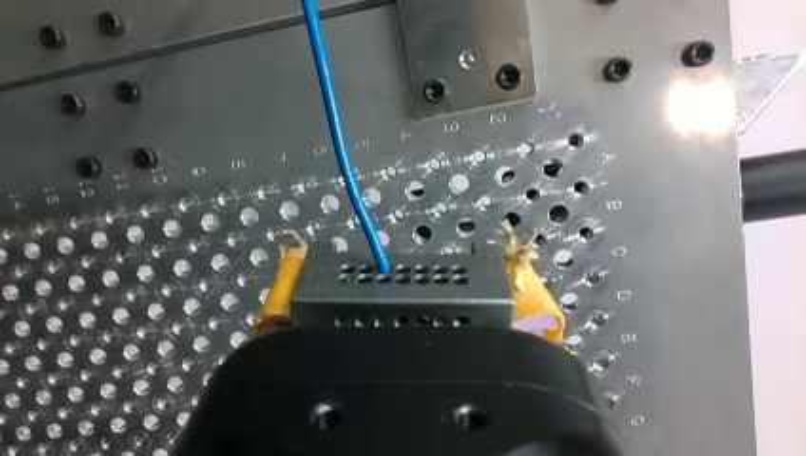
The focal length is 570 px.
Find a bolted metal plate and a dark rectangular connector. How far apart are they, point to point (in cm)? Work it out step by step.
Bolted metal plate: pixel (462, 48), depth ≈ 23.5 cm
Dark rectangular connector: pixel (400, 293), depth ≈ 10.6 cm
Difference across the image ≈ 9.1 cm
Depth difference = 23.5 - 10.6 = 12.9 cm
Straight-line distance = √(difference across the image² + depth difference²) = √(9.1² + 12.9²) = 15.8 cm
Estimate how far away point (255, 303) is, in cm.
27.9
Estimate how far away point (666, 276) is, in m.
0.24
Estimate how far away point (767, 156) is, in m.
0.26
